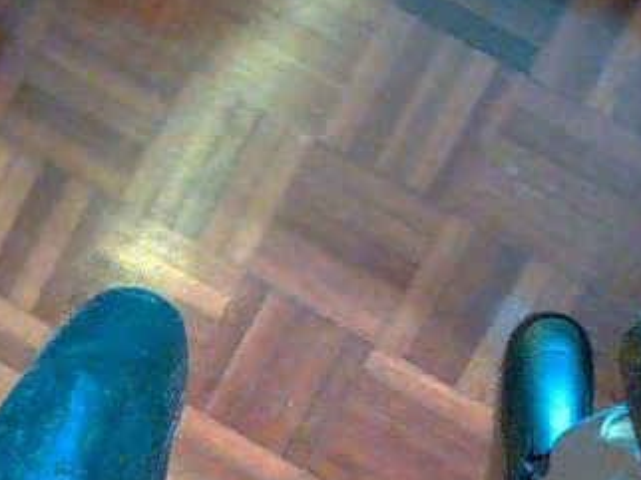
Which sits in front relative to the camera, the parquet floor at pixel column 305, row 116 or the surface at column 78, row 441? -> surface at column 78, row 441
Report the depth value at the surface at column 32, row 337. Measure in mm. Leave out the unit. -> 709
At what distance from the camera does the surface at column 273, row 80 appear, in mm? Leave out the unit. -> 685
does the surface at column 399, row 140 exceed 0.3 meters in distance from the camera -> yes
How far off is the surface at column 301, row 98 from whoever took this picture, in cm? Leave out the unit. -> 68.2
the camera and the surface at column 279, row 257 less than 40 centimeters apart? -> no
